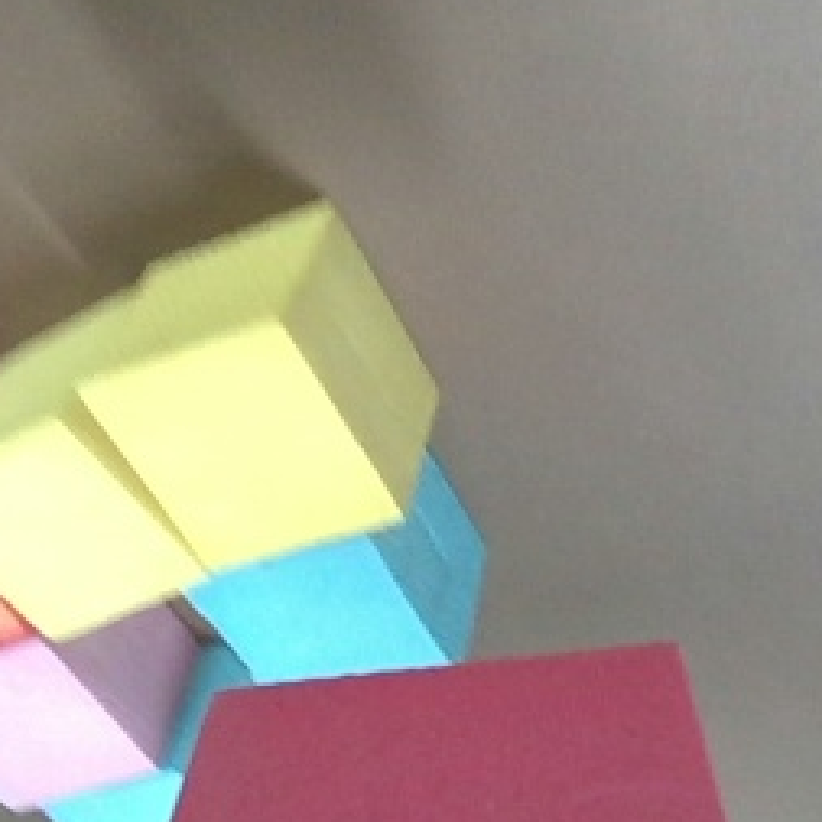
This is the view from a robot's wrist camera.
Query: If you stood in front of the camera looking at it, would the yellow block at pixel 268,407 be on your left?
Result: no
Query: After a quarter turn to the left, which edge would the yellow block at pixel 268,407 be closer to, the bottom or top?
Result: bottom
